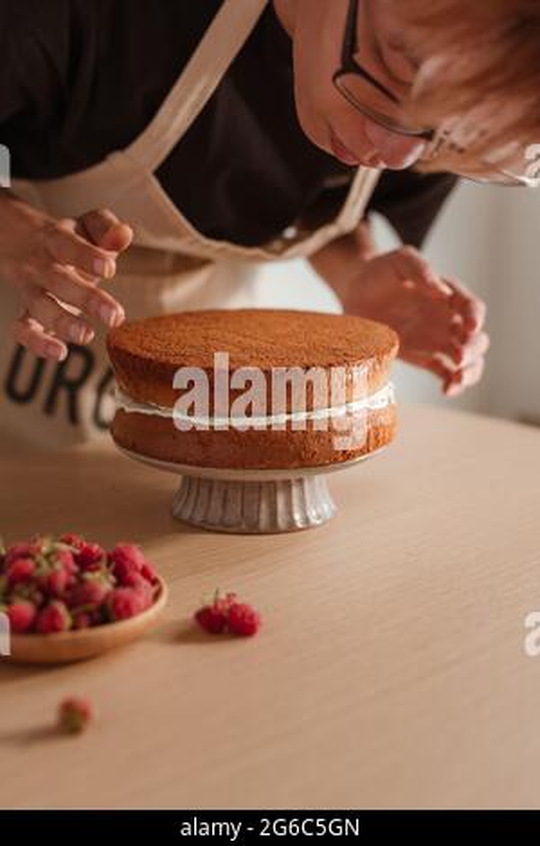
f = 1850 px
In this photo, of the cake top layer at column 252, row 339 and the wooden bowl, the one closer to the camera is the wooden bowl.
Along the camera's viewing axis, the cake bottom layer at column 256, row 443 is 118.5 cm out.
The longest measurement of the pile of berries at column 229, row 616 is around 3.7 cm.
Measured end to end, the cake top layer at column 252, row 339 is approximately 19.4 cm.
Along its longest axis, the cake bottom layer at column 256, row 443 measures 17.7 cm.
